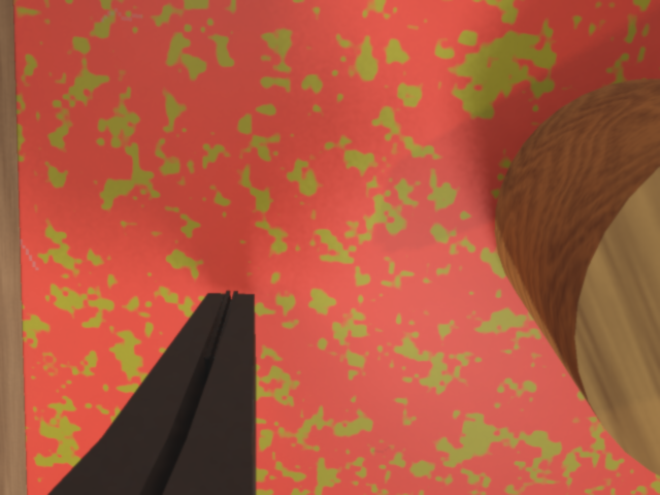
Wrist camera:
How much distance separates the camera from the point at (98,78)?
Answer: Roughly 12.5 cm.
what depth is the point at (361,433) at
Answer: Roughly 14.6 cm.
distance camera the point at (183,140)
Answer: Roughly 12.8 cm.
What's the camera's distance to the point at (413,201)?
Answer: Roughly 12.8 cm.
Looking at this photo, is the point at (303,75) farther from the camera than the point at (289,407)?
Answer: No.
depth from camera for the point at (430,428)
Answer: Roughly 14.5 cm.
